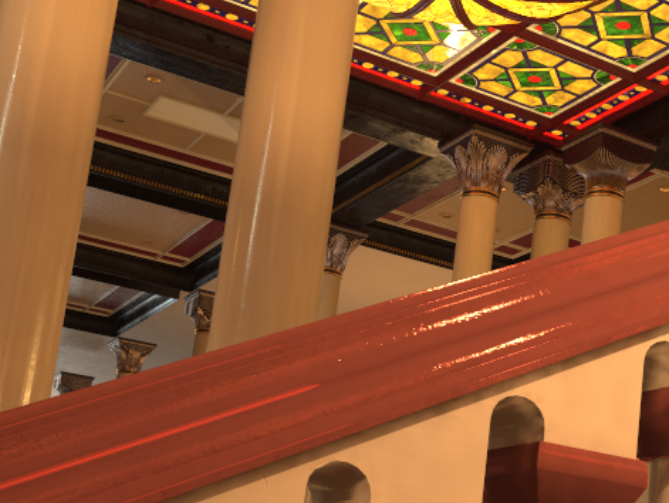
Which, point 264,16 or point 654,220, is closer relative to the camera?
point 264,16

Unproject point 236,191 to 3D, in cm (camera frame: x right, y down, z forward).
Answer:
(-33, -19, 434)

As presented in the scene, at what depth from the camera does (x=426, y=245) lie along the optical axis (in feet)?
50.8

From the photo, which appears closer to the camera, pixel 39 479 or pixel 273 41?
pixel 39 479

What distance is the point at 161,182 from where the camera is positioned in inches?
560

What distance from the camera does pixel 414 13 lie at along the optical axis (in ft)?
30.1

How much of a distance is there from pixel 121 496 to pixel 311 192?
3587 millimetres

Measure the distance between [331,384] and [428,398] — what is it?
6cm

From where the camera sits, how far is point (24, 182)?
389cm

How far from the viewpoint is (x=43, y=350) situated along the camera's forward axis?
383cm

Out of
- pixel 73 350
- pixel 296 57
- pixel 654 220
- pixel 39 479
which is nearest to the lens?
pixel 39 479

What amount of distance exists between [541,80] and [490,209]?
125cm

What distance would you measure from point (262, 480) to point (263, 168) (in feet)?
11.7

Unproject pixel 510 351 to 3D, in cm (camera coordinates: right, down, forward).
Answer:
(12, 7, 86)

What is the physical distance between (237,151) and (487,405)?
363 cm

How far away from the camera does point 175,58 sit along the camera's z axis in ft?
36.1

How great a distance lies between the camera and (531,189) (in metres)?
11.8

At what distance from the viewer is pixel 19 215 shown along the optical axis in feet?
12.7

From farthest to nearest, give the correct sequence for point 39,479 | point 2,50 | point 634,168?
1. point 634,168
2. point 2,50
3. point 39,479

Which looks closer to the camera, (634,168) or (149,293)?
(634,168)

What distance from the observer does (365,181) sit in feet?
44.4

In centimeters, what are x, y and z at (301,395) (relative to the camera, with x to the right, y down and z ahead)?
(-2, 9, 80)

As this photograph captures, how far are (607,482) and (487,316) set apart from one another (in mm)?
150
